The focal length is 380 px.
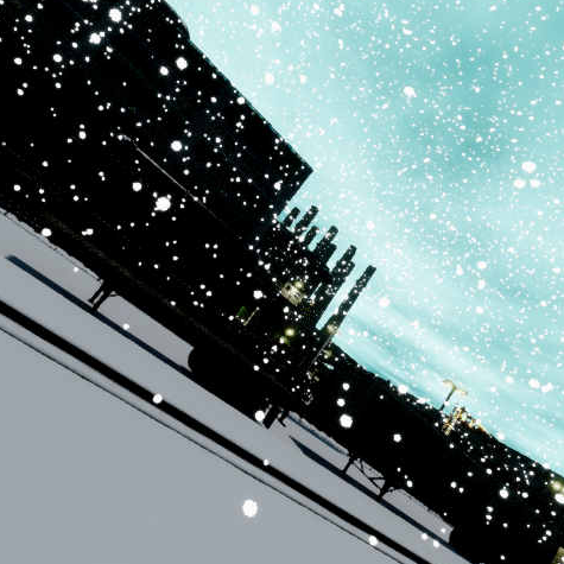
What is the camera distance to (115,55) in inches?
878

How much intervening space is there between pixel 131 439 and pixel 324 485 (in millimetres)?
6749

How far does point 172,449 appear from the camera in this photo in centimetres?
615

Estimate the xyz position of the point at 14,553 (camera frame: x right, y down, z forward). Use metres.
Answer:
(-1.88, 1.89, 2.63)

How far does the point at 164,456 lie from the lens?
5.71 m

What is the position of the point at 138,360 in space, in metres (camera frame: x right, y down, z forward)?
(-3.22, 1.71, 8.31)

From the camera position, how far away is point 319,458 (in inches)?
673

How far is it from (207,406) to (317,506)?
330 centimetres

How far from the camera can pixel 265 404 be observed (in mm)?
12637

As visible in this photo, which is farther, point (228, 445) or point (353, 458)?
point (353, 458)

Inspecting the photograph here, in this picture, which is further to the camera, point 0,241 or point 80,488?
point 0,241

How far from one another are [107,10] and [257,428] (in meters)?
25.6

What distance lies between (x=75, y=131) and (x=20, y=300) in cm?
2024

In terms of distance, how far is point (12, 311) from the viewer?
228 inches

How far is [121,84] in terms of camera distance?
895 inches

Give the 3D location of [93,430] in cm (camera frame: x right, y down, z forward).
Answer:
(-246, 191, 486)

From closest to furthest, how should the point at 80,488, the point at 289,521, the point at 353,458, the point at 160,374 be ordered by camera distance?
the point at 80,488
the point at 289,521
the point at 160,374
the point at 353,458

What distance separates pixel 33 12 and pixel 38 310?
2347 centimetres

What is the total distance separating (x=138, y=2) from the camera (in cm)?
2223

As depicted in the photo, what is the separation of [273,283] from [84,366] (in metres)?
37.5

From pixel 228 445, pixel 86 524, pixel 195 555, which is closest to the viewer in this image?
pixel 86 524

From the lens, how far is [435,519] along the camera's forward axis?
83.4 ft

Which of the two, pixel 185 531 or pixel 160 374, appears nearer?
pixel 185 531
